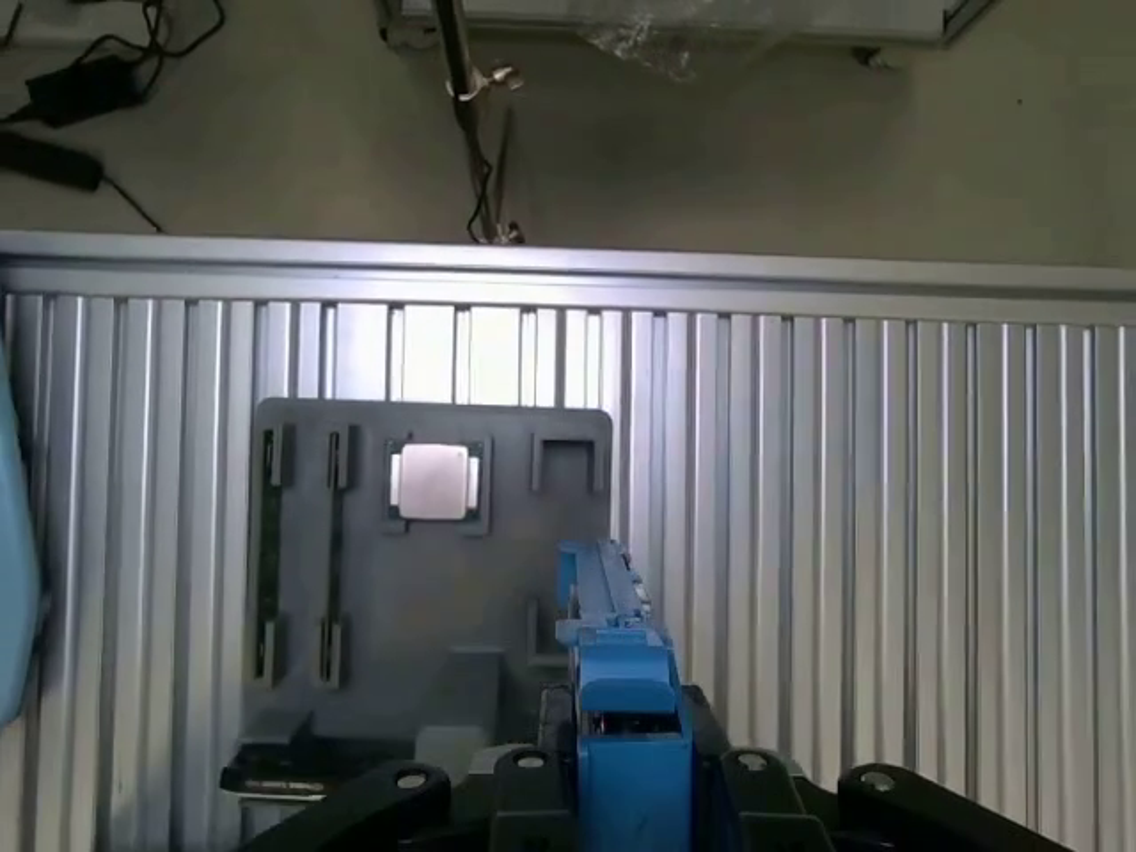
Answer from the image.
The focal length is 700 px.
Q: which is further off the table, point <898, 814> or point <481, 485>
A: point <898, 814>
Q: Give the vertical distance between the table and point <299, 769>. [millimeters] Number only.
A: 69
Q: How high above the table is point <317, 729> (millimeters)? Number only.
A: 16
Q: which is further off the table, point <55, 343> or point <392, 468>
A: point <392, 468>
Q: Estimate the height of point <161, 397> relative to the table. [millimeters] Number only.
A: 0
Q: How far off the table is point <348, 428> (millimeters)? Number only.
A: 26
